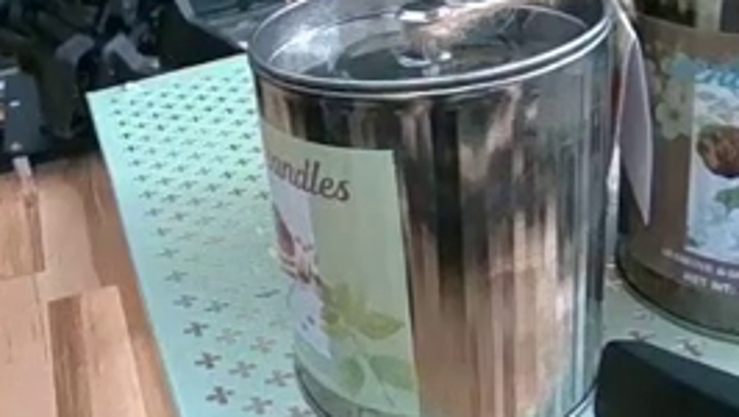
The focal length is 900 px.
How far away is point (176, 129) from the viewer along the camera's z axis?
394 millimetres

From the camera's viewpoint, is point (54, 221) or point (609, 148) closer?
point (609, 148)

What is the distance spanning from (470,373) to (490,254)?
29 mm

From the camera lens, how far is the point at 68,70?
527mm

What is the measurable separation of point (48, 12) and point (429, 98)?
1.502 ft

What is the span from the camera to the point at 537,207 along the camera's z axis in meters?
0.183

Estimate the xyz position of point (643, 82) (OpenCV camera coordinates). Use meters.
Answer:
(0.063, -0.030, 0.229)

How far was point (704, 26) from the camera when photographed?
207 mm

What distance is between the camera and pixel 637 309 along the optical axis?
25.3 centimetres

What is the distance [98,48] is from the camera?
54.1cm

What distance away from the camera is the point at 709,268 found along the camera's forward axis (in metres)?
0.234

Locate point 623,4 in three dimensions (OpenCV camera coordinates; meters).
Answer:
(0.049, -0.041, 0.192)

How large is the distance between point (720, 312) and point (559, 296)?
59 mm

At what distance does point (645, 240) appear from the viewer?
246 millimetres

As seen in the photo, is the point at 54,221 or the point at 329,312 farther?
the point at 54,221

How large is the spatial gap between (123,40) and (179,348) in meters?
0.351

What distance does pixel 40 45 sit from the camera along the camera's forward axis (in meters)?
0.553

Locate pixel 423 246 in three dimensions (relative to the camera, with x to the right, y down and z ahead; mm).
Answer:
(10, 7, 181)

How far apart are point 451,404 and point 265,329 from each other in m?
0.075

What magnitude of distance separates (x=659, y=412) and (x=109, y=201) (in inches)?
23.38
